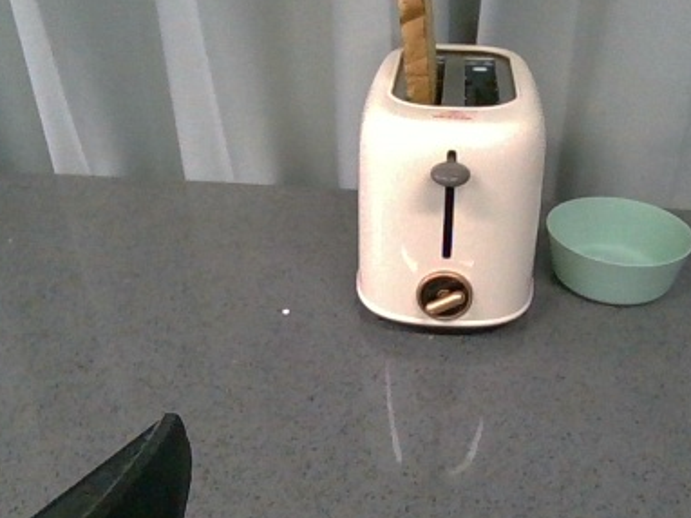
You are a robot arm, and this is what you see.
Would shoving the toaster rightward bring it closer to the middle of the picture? no
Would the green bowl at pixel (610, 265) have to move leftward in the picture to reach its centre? yes
